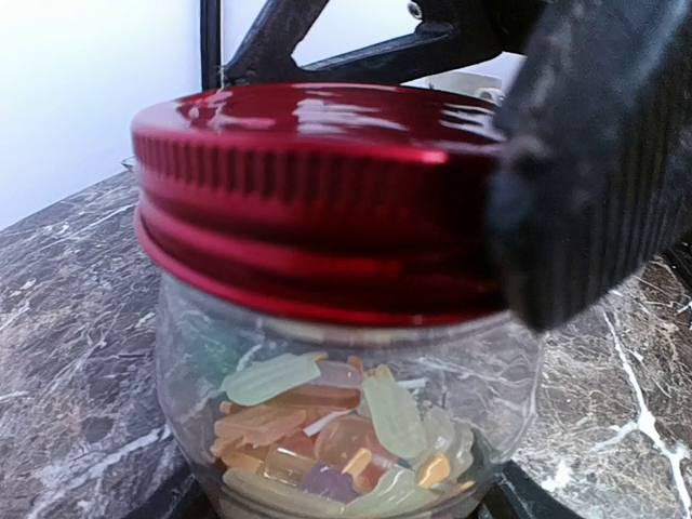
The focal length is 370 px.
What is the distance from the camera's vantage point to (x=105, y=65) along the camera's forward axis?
420mm

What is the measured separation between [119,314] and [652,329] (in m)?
0.362

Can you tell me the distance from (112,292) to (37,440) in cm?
12.2

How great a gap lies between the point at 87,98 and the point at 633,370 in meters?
0.655

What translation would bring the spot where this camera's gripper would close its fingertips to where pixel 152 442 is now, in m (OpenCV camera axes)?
(-0.081, 0.023, 0.040)

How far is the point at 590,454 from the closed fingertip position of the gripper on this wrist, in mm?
122

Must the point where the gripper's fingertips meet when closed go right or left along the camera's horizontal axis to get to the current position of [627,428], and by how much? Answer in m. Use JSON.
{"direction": "right", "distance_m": 0.143}

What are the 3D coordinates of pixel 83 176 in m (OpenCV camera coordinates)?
(-0.365, -0.122, 0.441)

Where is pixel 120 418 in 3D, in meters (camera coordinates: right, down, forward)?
(-0.099, 0.072, 0.140)

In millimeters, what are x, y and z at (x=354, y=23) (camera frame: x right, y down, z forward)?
(28, -389, 522)

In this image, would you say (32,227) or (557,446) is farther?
(32,227)

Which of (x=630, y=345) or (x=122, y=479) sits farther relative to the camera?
(x=630, y=345)

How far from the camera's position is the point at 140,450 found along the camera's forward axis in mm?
128

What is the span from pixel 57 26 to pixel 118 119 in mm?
181

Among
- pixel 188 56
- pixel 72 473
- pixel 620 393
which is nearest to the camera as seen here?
pixel 72 473

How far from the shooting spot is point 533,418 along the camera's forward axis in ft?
0.475

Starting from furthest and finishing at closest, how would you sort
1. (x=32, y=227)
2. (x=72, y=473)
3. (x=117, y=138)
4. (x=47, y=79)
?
(x=117, y=138)
(x=47, y=79)
(x=32, y=227)
(x=72, y=473)

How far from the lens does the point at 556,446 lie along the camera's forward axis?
0.132m

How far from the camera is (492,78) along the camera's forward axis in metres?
0.338

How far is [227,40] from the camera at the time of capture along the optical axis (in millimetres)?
618

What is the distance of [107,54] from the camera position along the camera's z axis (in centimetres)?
41.7

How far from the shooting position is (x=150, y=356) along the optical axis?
0.176m

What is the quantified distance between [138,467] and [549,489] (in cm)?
16.7

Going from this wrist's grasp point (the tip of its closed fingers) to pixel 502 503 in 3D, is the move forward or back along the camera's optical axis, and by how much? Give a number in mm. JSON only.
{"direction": "back", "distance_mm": 35}

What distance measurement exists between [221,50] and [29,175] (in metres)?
0.445

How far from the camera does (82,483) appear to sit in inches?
4.23

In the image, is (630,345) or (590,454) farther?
(630,345)
